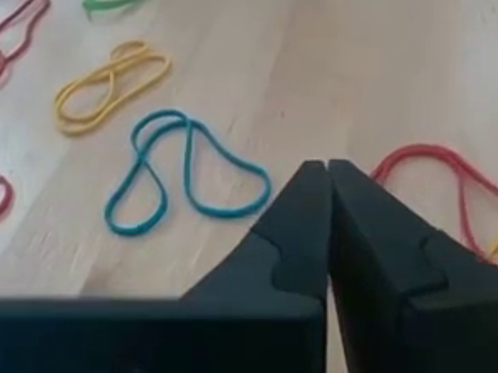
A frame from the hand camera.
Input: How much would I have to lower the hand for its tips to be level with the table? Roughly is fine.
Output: ~0.09m
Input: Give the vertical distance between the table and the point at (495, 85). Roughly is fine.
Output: ~0.00m
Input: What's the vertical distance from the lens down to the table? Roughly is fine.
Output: ~0.18m
